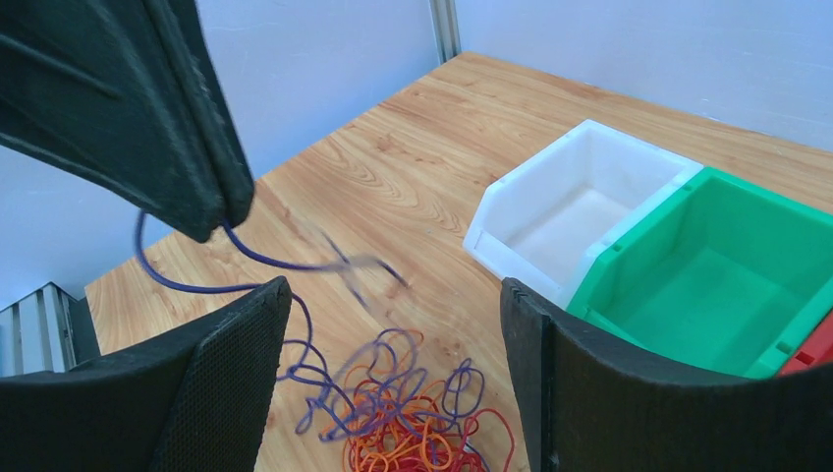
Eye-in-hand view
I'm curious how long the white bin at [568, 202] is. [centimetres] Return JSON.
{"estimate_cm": 18.6}

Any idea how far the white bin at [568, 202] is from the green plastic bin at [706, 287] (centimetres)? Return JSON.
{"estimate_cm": 15.4}

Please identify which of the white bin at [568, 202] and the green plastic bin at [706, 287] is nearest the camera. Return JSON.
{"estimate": "green plastic bin"}

